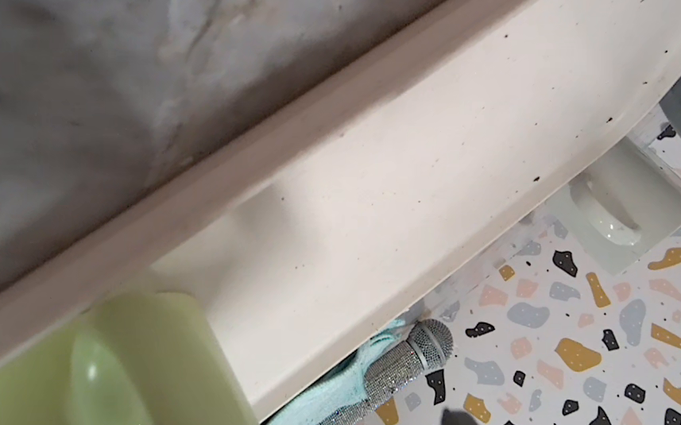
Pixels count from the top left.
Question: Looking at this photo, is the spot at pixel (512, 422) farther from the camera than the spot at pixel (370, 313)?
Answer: Yes.

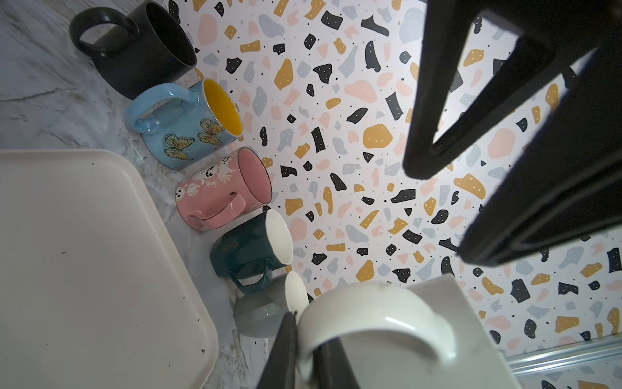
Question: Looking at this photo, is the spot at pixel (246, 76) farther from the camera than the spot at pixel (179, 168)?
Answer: Yes.

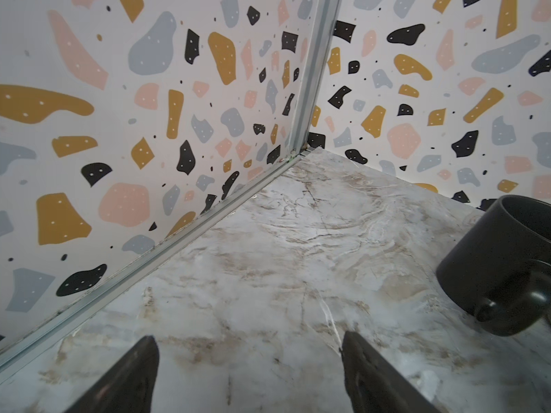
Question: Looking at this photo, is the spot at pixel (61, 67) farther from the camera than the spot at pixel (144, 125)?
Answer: No.

